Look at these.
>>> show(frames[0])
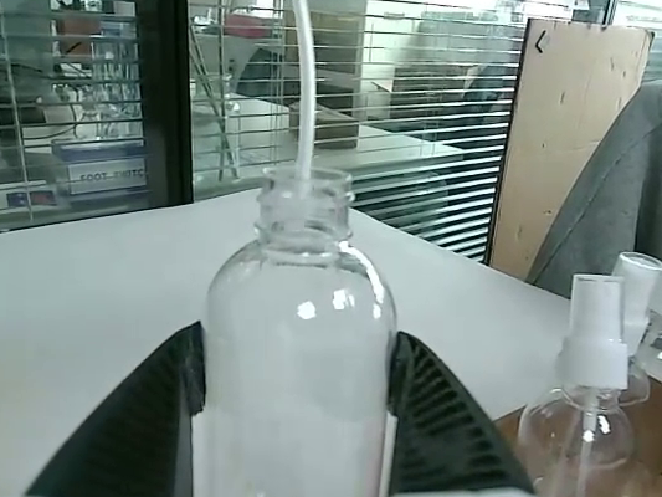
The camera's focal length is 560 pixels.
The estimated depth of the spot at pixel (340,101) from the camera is 103.6 centimetres.
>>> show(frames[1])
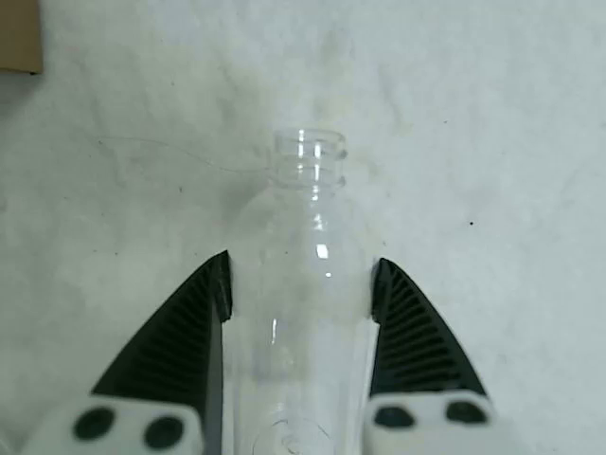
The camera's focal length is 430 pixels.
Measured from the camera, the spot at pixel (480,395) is 8.1 centimetres away.
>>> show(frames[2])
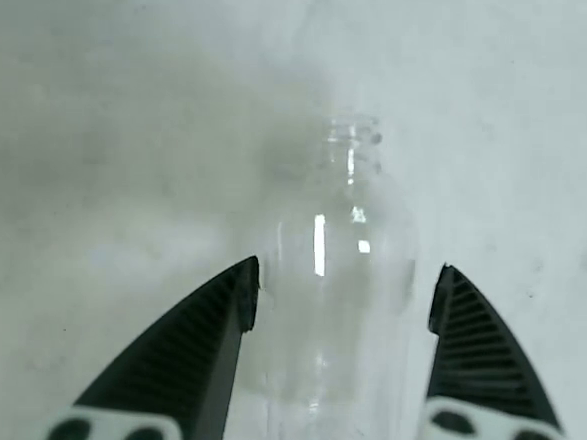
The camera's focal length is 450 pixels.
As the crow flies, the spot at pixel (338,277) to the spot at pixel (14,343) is 11.5 centimetres.
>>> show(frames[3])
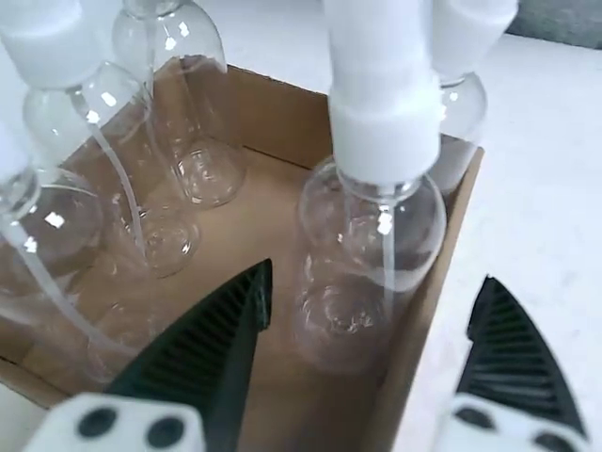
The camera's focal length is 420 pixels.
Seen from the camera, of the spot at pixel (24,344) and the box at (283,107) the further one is the box at (283,107).
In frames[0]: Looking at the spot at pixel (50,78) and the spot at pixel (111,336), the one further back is the spot at pixel (50,78).
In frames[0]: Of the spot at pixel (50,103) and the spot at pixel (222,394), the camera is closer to the spot at pixel (222,394).
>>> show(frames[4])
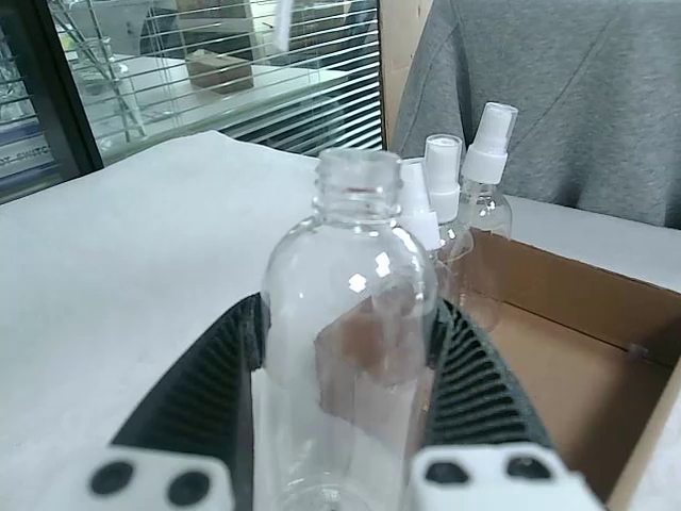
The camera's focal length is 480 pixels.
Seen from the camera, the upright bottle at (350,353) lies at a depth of 12.2 centimetres.
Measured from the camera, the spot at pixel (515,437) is 8.6 centimetres away.
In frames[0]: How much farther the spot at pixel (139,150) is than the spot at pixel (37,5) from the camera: 10.0 centimetres.
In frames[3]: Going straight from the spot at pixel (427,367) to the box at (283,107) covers 15.2 centimetres.
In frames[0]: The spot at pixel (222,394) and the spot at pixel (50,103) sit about 69.0 centimetres from each other.
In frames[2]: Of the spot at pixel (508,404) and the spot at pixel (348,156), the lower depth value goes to the spot at pixel (508,404).
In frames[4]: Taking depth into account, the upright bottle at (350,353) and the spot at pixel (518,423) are 4.6 centimetres apart.
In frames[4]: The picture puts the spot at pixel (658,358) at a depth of 32.8 centimetres.
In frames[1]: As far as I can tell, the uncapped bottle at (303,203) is 15.1 centimetres from the camera.
